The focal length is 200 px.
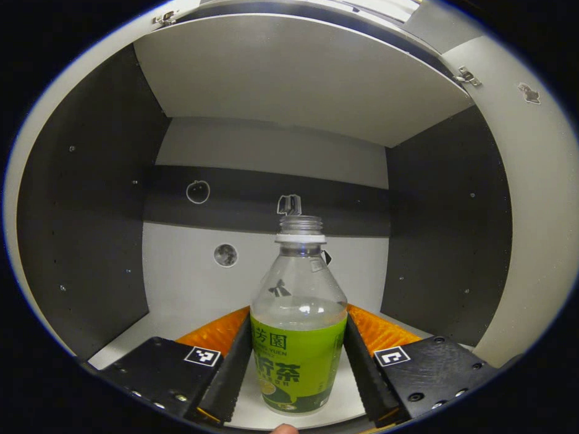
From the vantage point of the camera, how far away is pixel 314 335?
8.4 centimetres

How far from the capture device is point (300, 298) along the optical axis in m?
0.093

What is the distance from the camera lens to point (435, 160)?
0.250m

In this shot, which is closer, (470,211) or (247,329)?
(247,329)

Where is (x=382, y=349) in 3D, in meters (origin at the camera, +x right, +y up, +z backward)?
(0.044, -0.074, -0.069)

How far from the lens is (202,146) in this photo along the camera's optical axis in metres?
0.301

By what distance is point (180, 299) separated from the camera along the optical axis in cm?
27.9

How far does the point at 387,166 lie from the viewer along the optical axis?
1.266ft

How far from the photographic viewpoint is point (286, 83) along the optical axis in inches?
8.49

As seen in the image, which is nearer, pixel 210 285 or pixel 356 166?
pixel 210 285

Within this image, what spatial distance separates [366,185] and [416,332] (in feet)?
1.090

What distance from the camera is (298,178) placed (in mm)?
334

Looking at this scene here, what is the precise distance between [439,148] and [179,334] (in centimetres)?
55.4

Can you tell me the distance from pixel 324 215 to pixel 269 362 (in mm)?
283

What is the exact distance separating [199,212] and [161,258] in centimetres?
11.3

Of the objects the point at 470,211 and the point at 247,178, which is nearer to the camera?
the point at 470,211

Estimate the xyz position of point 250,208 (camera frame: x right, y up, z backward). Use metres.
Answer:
(-0.062, 0.016, -0.314)

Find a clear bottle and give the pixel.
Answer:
[298, 344]
